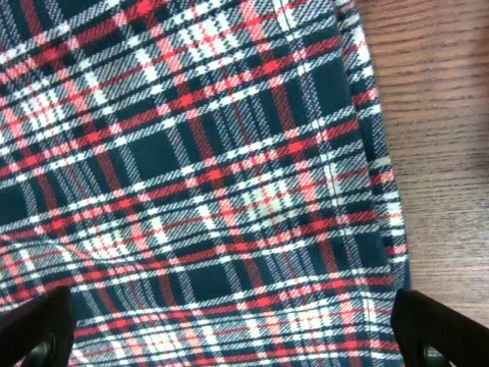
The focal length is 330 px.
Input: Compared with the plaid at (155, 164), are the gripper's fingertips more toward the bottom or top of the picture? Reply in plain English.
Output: The gripper's fingertips are closer to the bottom edge than the plaid at (155, 164).
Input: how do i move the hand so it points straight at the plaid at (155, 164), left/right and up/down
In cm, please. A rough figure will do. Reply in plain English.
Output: 4 cm to the left and 1 cm up in the end effector's frame.
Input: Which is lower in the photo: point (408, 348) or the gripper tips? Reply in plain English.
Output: In the photo, point (408, 348) appears lower than the gripper tips.
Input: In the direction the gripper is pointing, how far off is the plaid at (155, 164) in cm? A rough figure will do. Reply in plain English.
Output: Looks like 7 cm.
